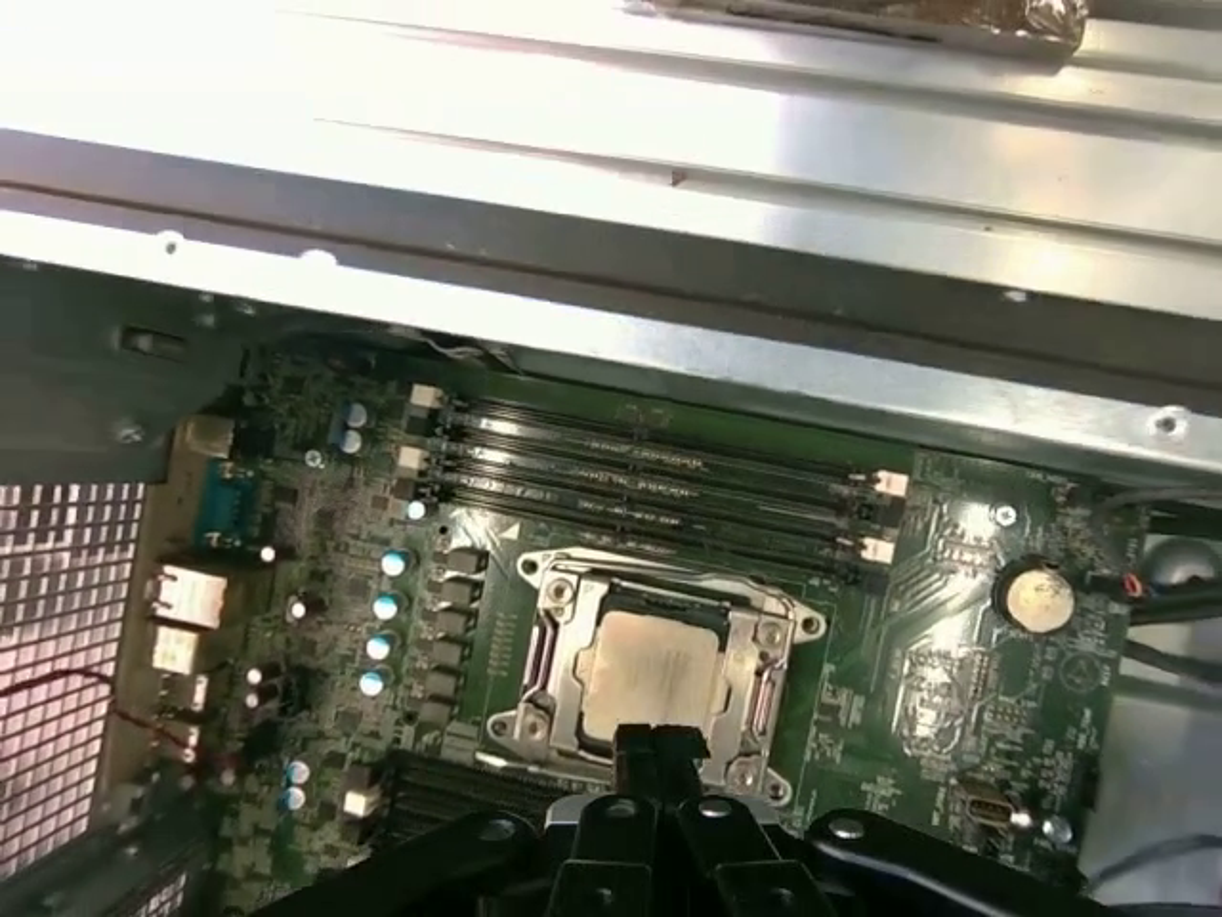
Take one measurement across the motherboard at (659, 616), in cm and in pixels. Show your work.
Physical span ≈ 30.1 cm
Opposite edges: (170, 633), (1107, 601)
Span in the image = √((1107 - 170)² + (633 - 601)²) = 938 px
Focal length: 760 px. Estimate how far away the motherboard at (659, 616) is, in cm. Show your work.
Depth = focal length · physical span / span in the image = 760 · 30.1 / 938 = 24.4 cm
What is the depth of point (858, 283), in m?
0.10
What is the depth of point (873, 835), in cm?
10.5
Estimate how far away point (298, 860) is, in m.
0.27
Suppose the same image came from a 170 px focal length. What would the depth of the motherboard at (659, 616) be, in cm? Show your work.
Depth = focal length · physical span / span in the image = 170 · 30.1 / 938 = 5.5 cm
